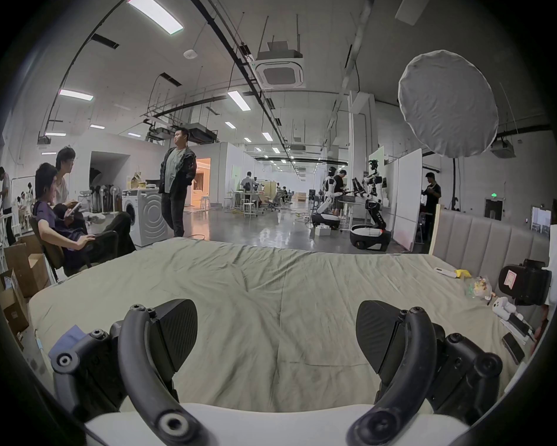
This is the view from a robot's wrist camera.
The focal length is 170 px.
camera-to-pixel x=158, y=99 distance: 4.3 m.
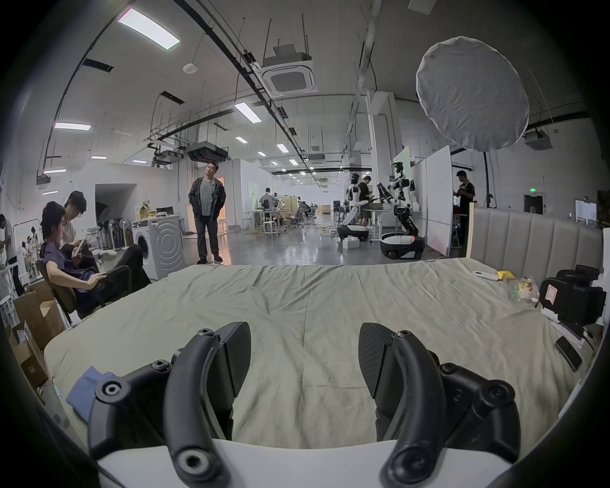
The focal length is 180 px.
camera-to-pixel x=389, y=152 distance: 5.0 m.
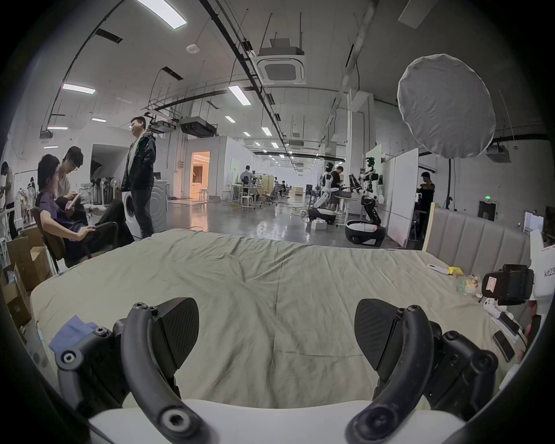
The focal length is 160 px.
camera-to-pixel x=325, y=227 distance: 3.5 m.
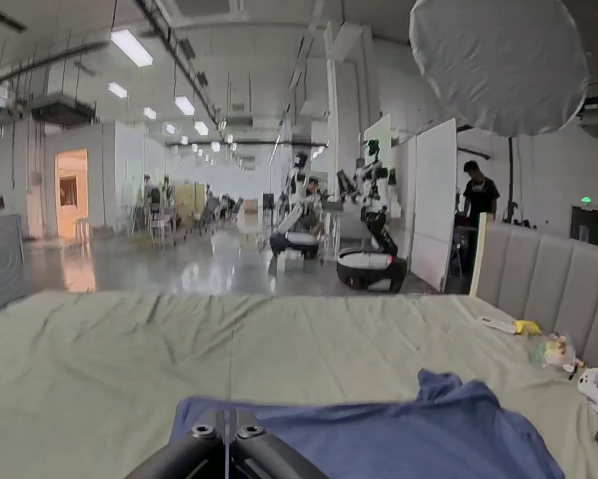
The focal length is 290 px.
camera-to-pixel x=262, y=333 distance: 0.8 m.
